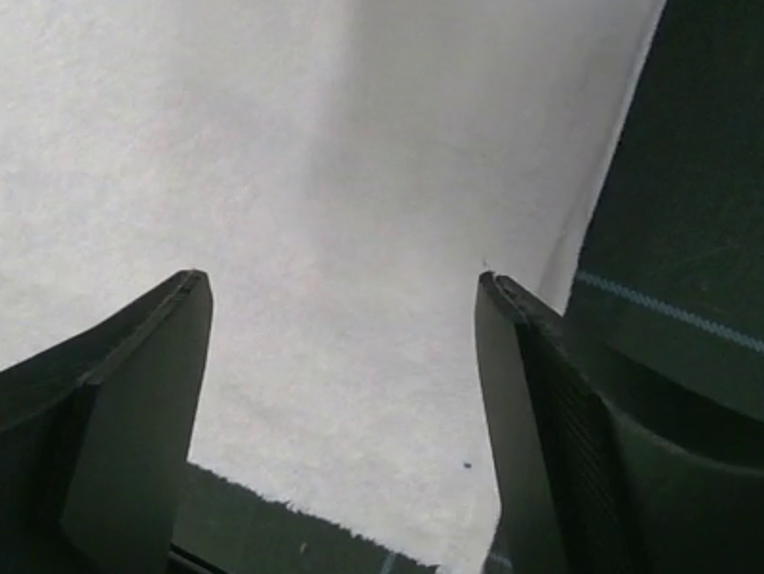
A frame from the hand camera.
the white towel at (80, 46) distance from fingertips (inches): 4.4
